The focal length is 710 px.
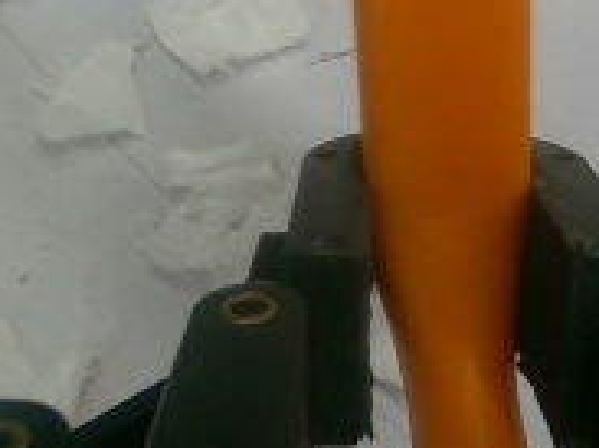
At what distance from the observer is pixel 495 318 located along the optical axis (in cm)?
9.1

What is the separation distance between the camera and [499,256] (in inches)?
3.52

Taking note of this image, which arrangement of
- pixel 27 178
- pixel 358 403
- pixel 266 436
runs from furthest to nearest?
pixel 27 178 → pixel 358 403 → pixel 266 436

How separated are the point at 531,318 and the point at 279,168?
150 millimetres

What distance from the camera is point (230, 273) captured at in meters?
0.216

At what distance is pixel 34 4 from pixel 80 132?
0.198ft

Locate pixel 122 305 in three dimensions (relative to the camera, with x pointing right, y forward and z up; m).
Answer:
(-0.051, 0.216, -0.023)

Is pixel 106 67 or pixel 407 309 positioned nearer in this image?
pixel 407 309

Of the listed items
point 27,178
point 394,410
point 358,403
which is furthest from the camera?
point 27,178

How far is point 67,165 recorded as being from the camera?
23.4 centimetres

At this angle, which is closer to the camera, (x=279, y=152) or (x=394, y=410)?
(x=394, y=410)

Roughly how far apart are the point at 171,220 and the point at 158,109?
42mm

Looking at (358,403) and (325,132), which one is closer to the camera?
(358,403)

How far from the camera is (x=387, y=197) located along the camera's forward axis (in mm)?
90

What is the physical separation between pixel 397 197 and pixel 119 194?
0.512ft

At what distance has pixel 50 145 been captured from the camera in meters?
0.237

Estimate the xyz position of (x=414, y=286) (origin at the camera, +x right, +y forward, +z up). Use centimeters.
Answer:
(1.5, 9.2, -0.8)

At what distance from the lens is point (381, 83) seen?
0.085 metres

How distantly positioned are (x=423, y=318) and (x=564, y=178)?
26 mm

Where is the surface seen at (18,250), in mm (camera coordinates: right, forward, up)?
(-83, 224, -7)

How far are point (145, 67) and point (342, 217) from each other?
18.1cm

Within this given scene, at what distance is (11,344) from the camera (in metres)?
0.211

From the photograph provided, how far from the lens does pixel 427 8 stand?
0.080 meters
